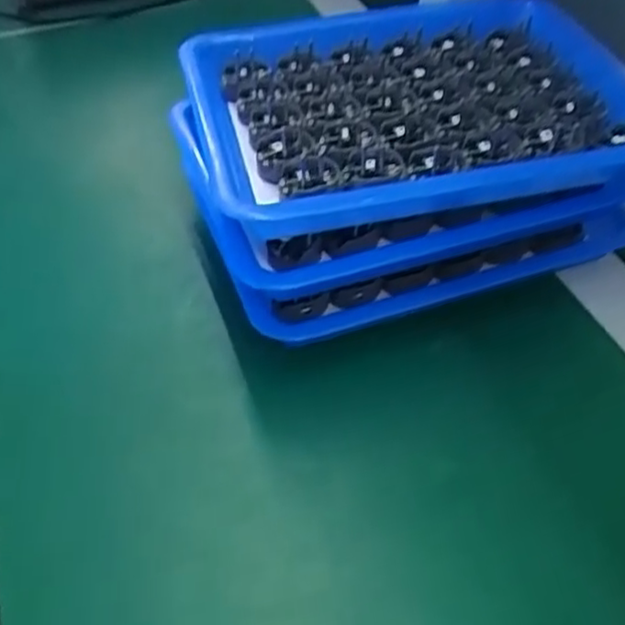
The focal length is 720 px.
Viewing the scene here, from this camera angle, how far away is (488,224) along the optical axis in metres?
0.327

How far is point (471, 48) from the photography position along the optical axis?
40.4 centimetres

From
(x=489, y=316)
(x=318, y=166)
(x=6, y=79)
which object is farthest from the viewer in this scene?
(x=6, y=79)

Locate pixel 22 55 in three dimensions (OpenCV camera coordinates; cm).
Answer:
(-24.8, -22.0, 62.9)

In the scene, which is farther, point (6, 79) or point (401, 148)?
point (6, 79)

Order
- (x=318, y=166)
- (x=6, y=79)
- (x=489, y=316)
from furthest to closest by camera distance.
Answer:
(x=6, y=79), (x=489, y=316), (x=318, y=166)

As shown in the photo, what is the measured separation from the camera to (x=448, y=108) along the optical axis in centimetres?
36.3

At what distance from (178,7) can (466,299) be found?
44.8 cm

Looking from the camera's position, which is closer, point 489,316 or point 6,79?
point 489,316

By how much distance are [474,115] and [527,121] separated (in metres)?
0.026

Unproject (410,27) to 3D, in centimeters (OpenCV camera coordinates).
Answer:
(5.4, -15.7, 40.3)

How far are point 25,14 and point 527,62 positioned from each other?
42.6 centimetres

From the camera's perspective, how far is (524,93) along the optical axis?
1.220 ft

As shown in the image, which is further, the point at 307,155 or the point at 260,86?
the point at 260,86

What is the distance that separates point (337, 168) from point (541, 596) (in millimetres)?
201

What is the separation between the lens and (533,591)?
0.279 metres

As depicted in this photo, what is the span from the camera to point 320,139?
13.36 inches

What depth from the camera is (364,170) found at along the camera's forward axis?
12.88 inches

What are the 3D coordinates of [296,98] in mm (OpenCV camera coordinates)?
(-8, -111, 378)

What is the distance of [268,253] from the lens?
0.331 metres

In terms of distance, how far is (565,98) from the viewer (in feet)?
1.210

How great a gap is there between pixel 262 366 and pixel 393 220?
92 mm
